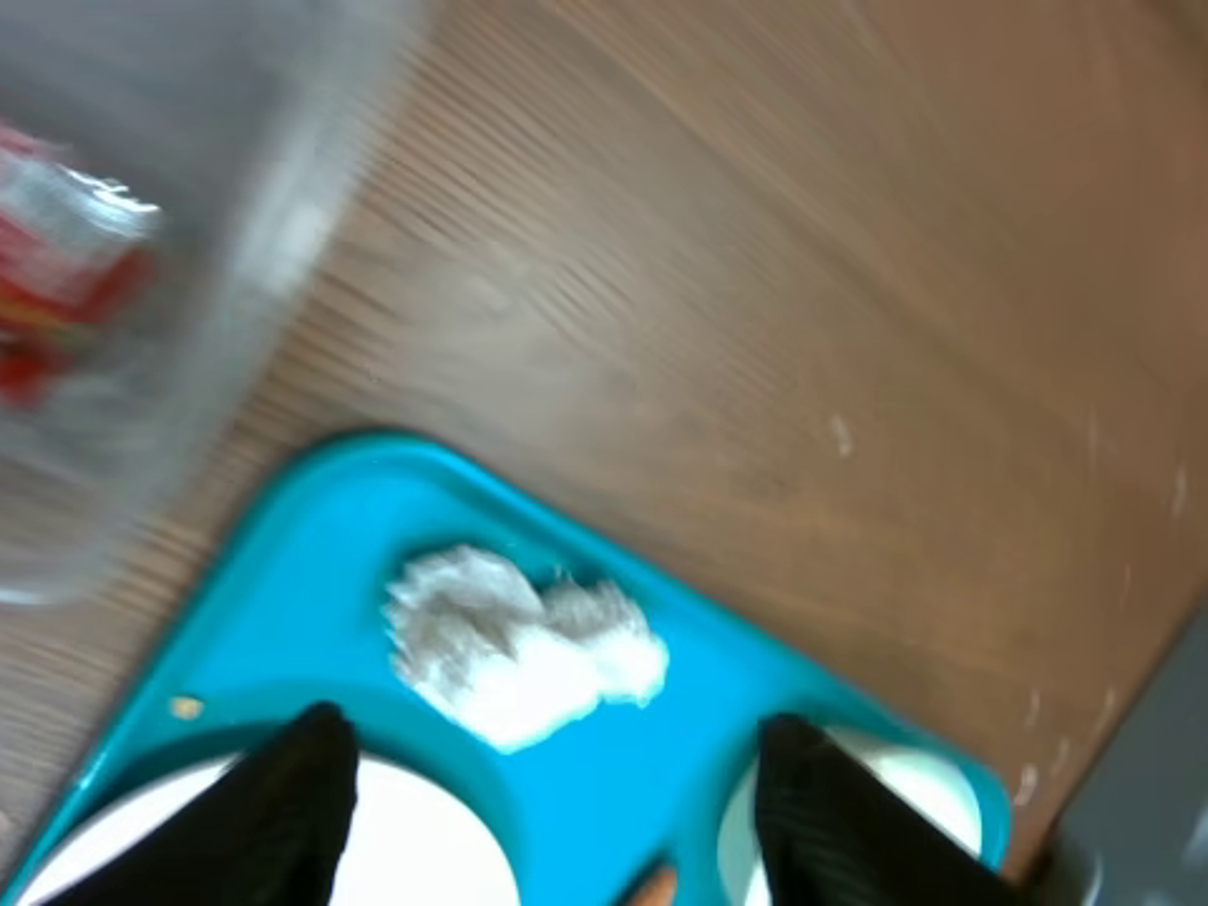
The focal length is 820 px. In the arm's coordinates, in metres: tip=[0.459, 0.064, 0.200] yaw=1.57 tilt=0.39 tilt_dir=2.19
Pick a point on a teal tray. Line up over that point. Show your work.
Teal tray: pixel (597, 804)
Spot straight below the gripper: (368, 420)
Offset right in the picture ≈ 0.089 m
Offset up in the picture ≈ -0.174 m
Picture right, in the arm's axes = (cos(yaw), sin(yaw)) = (cos(1.57), sin(1.57)) = (0.001, 1.000)
Picture up, in the arm's axes = (-sin(yaw), cos(yaw)) = (-1.000, 0.001)
Move = offset right × picture right + offset up × picture up = 0.089 × (0.001, 1.000) + (-0.174) × (-1.000, 0.001) = (0.174, 0.089) m
New position = tip + move = (0.459, 0.064) + (0.174, 0.089) = (0.633, 0.153) m
Length of the move = √(0.174² + 0.089²) = 0.195 m
Lined up already (within 0.02 m)? 0.195 ≥ 0.02, so no
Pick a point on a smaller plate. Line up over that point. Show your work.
Smaller plate: pixel (424, 856)
Spot straight below the gripper: (368, 420)
Offset right in the picture ≈ 0.012 m
Offset up in the picture ≈ -0.178 m
Picture right, in the arm's axes = (cos(yaw), sin(yaw)) = (cos(1.57), sin(1.57)) = (0.001, 1.000)
Picture up, in the arm's axes = (-sin(yaw), cos(yaw)) = (-1.000, 0.001)
Move = offset right × picture right + offset up × picture up = 0.012 × (0.001, 1.000) + (-0.178) × (-1.000, 0.001) = (0.178, 0.012) m
New position = tip + move = (0.459, 0.064) + (0.178, 0.012) = (0.637, 0.076) m
Length of the move = √(0.178² + 0.012²) = 0.178 m
Lined up already (within 0.02 m)? 0.178 ≥ 0.02, so no
